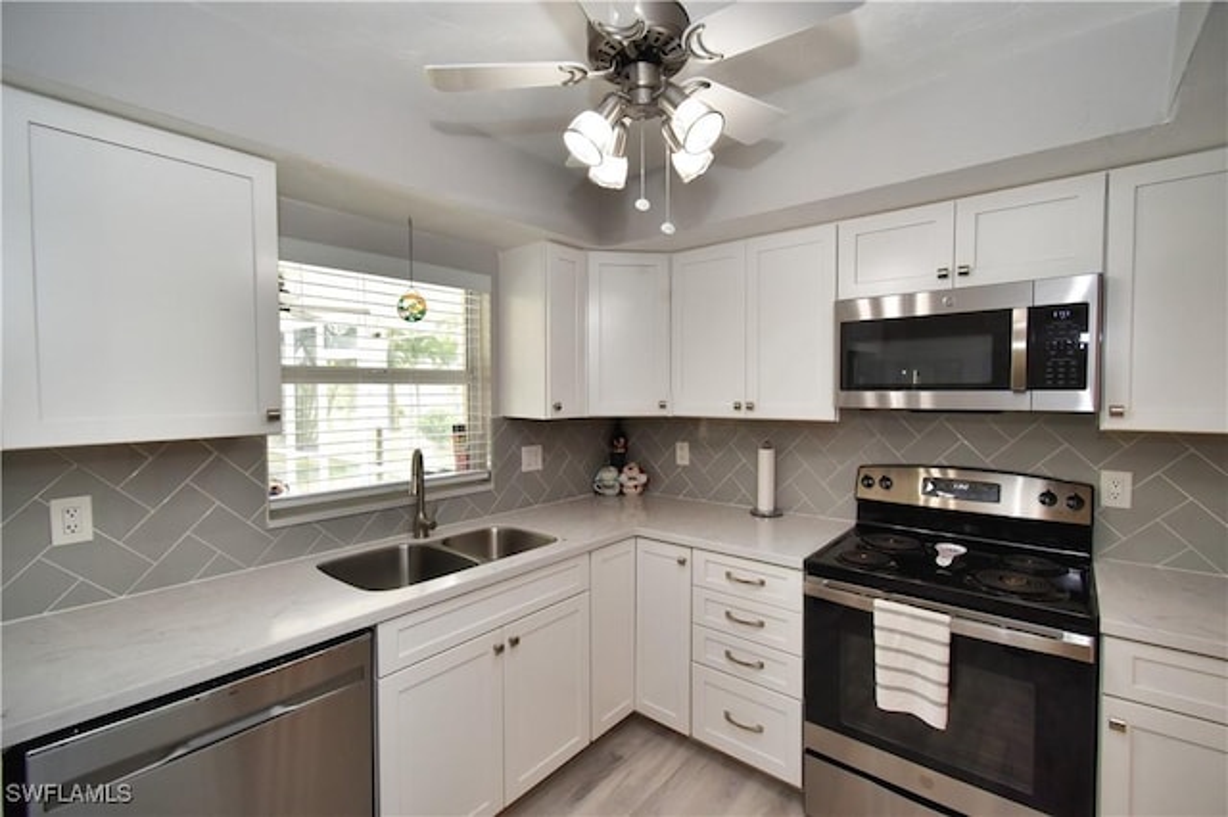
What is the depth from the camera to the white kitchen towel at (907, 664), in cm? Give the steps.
Edge pixels: (874, 600), (945, 728)
Actual size across the line of sight ≈ 44.3 cm
Apparent size = √((945 − 874)² + (728 − 600)²) = 146 px
Focal length ≈ 540 px
Depth = focal length × actual size / apparent size = 540 × 44.3 / 146 = 163.8 cm
